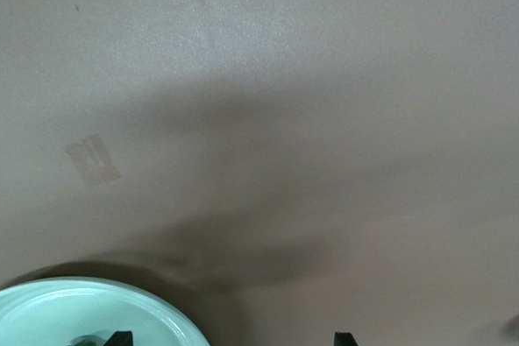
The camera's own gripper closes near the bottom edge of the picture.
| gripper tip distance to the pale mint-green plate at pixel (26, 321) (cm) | 17.2 |
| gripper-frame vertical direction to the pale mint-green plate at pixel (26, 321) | down |
